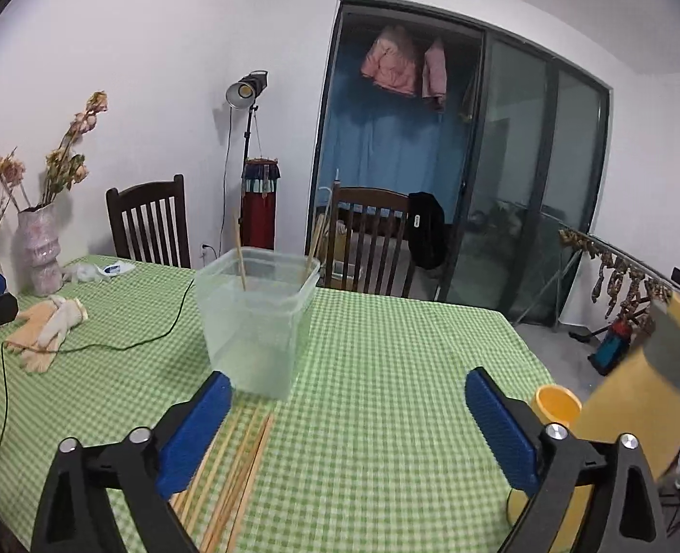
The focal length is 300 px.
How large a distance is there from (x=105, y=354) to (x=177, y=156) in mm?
1210

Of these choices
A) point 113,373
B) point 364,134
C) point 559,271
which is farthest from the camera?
point 364,134

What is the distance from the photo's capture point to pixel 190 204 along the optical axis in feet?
4.93

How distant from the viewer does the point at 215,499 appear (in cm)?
23.9

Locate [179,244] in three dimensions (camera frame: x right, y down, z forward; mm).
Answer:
(-684, -141, 1129)

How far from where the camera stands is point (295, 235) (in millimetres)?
2075

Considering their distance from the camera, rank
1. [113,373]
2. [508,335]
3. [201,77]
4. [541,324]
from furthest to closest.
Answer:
[541,324], [201,77], [508,335], [113,373]

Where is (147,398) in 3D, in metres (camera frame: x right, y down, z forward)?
(-0.290, 0.178, 0.349)

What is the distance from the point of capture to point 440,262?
3.882 ft

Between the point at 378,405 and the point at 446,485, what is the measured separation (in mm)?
163

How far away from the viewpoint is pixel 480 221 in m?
2.08

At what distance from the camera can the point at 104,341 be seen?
43.2 centimetres

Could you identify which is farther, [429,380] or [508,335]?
[508,335]

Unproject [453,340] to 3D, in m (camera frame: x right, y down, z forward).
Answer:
(0.244, 0.137, 0.598)

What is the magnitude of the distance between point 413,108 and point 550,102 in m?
1.46

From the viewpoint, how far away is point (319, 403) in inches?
16.01

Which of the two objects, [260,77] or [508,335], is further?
[260,77]

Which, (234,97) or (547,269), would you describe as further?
(547,269)

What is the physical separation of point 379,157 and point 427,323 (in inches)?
106.87

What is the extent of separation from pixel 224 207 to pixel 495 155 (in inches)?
76.99

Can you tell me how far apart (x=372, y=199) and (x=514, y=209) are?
1.49m

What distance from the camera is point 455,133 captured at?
2658 mm

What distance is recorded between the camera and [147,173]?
3.480 feet
